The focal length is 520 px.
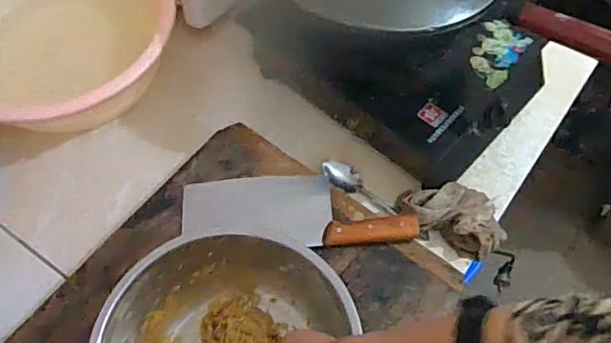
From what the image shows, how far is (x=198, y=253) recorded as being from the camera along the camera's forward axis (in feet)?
1.930

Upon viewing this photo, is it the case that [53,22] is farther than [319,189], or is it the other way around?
[53,22]

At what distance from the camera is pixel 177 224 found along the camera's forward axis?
68.6cm

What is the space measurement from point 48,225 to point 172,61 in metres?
0.320

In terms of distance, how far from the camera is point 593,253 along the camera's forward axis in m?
1.420

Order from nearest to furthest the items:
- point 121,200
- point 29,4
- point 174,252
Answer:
point 174,252, point 121,200, point 29,4

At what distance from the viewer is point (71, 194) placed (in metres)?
0.764

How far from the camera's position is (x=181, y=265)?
1.924ft

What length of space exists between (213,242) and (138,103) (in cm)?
34.8

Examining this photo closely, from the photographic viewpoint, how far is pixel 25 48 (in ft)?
2.856

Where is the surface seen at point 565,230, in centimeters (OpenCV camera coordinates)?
(76.3, 17.5, 148.7)

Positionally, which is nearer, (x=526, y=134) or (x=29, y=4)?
(x=526, y=134)

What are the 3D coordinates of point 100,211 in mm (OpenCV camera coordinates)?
(-291, 60, 761)

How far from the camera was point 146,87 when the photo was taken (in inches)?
33.60

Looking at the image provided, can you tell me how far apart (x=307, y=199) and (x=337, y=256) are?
0.084m

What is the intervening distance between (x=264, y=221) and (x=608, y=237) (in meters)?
1.152

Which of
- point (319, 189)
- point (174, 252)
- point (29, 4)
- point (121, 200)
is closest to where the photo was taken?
point (174, 252)

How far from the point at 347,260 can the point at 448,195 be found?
16.1 cm

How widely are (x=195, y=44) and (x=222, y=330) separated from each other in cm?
50.3

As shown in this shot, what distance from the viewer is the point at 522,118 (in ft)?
2.610

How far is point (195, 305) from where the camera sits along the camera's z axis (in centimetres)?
62.2

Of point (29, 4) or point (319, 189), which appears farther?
point (29, 4)

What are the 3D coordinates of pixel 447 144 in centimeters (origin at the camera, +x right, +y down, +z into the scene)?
(19.9, -3.5, 73.0)
